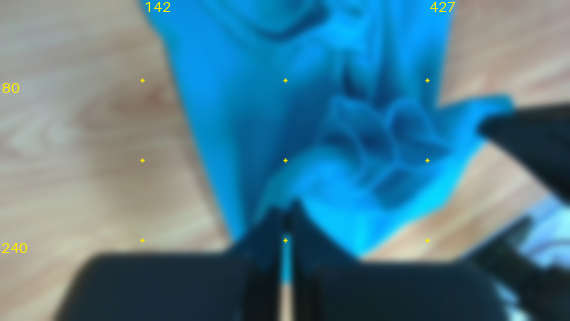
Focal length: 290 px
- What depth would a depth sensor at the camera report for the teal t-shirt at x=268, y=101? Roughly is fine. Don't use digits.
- Eighteen centimetres.
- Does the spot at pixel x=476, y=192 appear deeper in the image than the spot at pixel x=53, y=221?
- Yes.
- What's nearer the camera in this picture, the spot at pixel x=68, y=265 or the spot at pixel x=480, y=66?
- The spot at pixel x=68, y=265.
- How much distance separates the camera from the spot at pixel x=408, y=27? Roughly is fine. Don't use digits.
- Twenty centimetres.
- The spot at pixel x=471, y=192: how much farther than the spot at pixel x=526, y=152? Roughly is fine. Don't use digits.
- Twenty centimetres.
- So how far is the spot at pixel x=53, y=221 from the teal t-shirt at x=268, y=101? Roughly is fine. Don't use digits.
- Fourteen centimetres.
